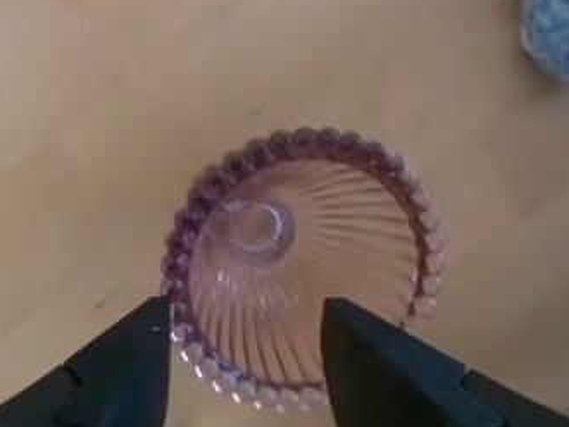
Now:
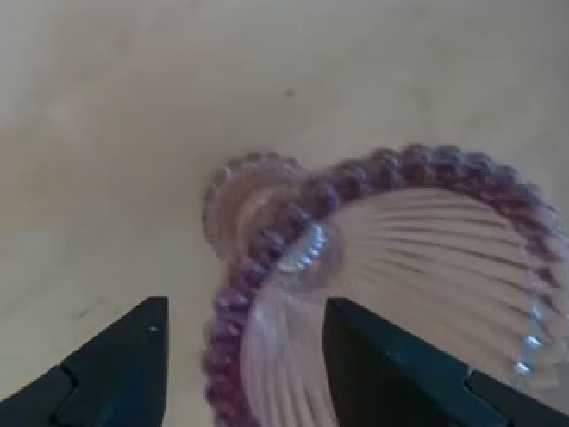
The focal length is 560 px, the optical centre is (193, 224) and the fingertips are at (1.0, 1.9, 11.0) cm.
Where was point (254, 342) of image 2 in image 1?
[216, 297]
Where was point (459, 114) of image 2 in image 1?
[401, 119]
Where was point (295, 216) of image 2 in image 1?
[222, 179]
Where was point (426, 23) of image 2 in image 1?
[365, 47]
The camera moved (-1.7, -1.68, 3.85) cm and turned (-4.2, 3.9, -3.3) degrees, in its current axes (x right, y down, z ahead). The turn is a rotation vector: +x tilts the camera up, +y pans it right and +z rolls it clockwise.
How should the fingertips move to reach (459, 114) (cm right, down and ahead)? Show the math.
Match in image 1: (401, 119)
Lens distortion: small
With the camera's turn undone = (401, 119) rotated by (4.2, -3.9, 3.3) degrees = (368, 90)
Parallax in x = 368 - 459 = -91 px
Pixels from centre = 368 - 193 = 175 px
Depth = (focal length * move right - pixels from centre * move ahead) / parallax = (560 * (-1.7) - 175 * 3.85) / (-91) = (-952 - 673.75) / (-91) = -1625.75 / (-91) = 17.9 cm
Right of the camera = (x - centre x) * depth / focal length = (459 - 193) * 17.9 / 560 = 8.5 cm
Down from the camera = (y - centre y) * depth / focal length = (114 - 224) * 17.9 / 560 = -3.5 cm
Offset = (right, down, depth) - fingertips = (8.5, -3.5, 17.9) - (1.0, 1.9, 11.0) = (7.5, -5.4, 6.9) cm
If I closed now, would that point be between the fingertips? no
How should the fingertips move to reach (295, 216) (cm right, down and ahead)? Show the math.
Match in image 1: (222, 179)
Lens distortion: small
With the camera's turn undone = (222, 179) rotated by (4.2, -3.9, 3.3) degrees = (188, 138)
Parallax in x = 188 - 295 = -107 px
Pixels from centre = 188 - 193 = -5 px
Depth = (focal length * move right - pixels from centre * move ahead) / parallax = (560 * (-1.7) - (-5) * 3.85) / (-107) = (-952 - (-19.25)) / (-107) = -932.75 / (-107) = 8.7 cm
Right of the camera = (x - centre x) * depth / focal length = (295 - 193) * 8.7 / 560 = 1.6 cm
Down from the camera = (y - centre y) * depth / focal length = (216 - 224) * 8.7 / 560 = -0.1 cm
Offset = (right, down, depth) - fingertips = (1.6, -0.1, 8.7) - (1.0, 1.9, 11.0) = (0.6, -2.0, -2.3) cm
If I closed now, would that point be between the fingertips? no
